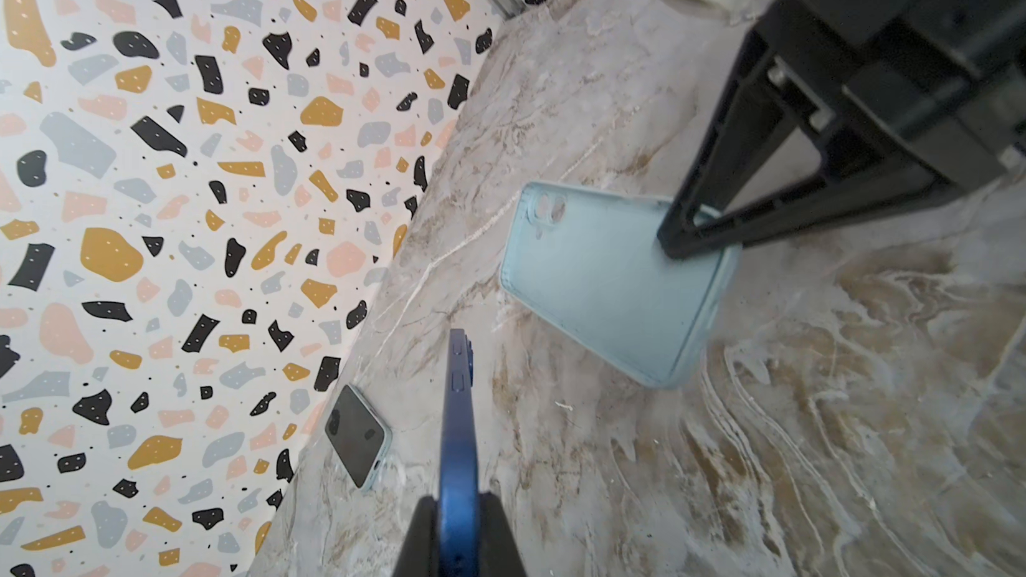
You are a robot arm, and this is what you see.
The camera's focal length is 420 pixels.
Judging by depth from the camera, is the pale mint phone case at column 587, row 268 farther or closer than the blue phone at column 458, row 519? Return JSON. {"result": "farther"}
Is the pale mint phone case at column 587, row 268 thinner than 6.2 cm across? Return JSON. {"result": false}
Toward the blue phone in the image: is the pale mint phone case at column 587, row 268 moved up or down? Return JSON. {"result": "down"}
